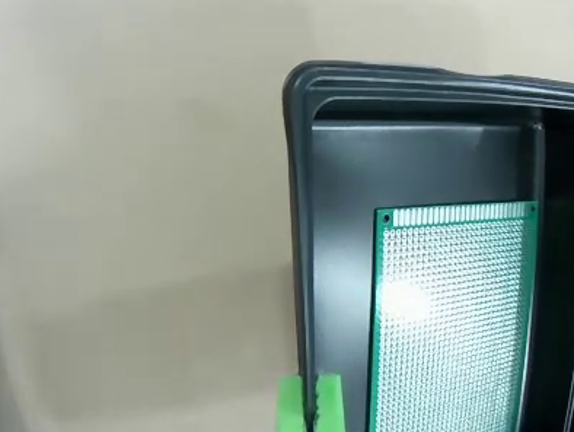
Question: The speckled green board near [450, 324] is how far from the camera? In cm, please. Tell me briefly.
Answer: From the viewpoint of this photo, the speckled green board near [450, 324] is 17.6 centimeters away.

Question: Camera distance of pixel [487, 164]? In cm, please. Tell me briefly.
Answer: The camera sees pixel [487, 164] at a depth of 17.0 centimeters.

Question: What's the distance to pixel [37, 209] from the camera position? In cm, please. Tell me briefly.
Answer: The depth of pixel [37, 209] is 21.9 centimeters.

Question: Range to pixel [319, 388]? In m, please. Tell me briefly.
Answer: The estimated depth of pixel [319, 388] from the camera is 0.134 meters.

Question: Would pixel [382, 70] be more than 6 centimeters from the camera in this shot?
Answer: Yes

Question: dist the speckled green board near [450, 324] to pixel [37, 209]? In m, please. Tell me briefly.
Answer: Going straight from the speckled green board near [450, 324] to pixel [37, 209] covers 0.180 meters.

